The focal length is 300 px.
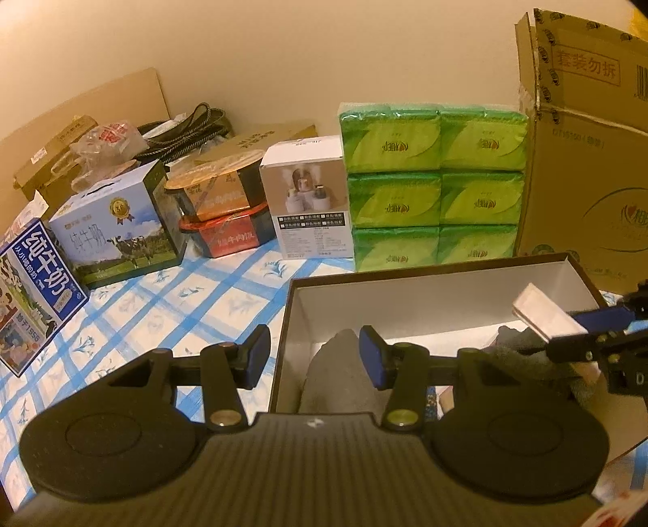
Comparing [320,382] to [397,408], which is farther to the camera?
[320,382]

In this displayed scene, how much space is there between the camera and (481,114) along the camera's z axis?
1.042 feet

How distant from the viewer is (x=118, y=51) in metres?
1.006

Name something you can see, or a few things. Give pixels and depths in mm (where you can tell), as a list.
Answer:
- grey towel [336, 377]: 268 mm
- large cardboard carton [587, 162]
- flat white packet [543, 312]: 164 mm
- white product box [308, 211]: 477 mm

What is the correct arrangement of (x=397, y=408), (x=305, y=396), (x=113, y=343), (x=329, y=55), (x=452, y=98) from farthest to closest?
(x=329, y=55), (x=452, y=98), (x=113, y=343), (x=305, y=396), (x=397, y=408)

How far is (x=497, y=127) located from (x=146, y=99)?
5.182 ft

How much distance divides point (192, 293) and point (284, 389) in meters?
0.338

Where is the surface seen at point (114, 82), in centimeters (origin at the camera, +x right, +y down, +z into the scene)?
(-98.2, -85.5, 105.4)

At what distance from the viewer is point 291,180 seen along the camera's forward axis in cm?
44.8

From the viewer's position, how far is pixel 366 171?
389mm

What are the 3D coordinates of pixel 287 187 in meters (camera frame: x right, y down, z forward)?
(-0.043, -0.108, 0.455)

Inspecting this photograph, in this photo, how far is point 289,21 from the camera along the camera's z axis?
81.2 centimetres

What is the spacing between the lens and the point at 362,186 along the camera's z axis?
0.401 m

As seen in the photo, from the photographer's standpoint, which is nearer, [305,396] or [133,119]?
[305,396]

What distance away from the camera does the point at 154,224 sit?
0.530 m

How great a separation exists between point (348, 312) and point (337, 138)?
0.954ft

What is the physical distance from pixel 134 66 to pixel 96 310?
1339 millimetres

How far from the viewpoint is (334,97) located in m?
0.941
